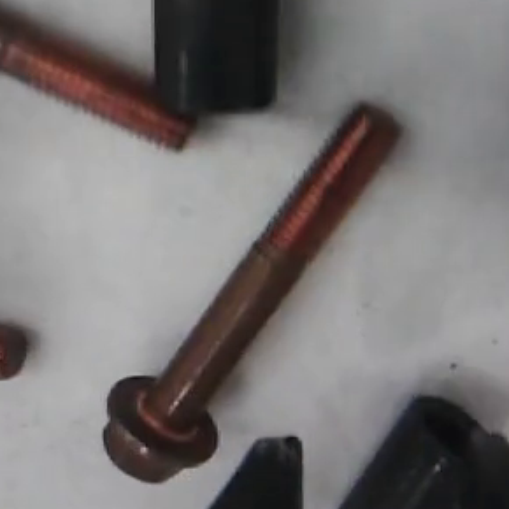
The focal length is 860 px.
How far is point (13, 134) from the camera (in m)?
0.138
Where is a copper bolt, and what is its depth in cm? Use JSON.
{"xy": [160, 434], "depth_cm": 14.8}
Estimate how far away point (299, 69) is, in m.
0.131
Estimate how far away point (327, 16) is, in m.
0.128
